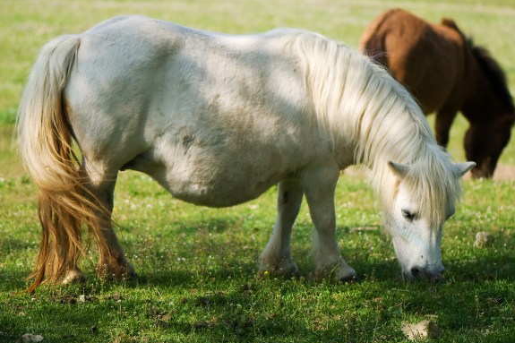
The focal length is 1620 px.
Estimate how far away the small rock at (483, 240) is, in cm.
1679.7
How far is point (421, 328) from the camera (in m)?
11.391
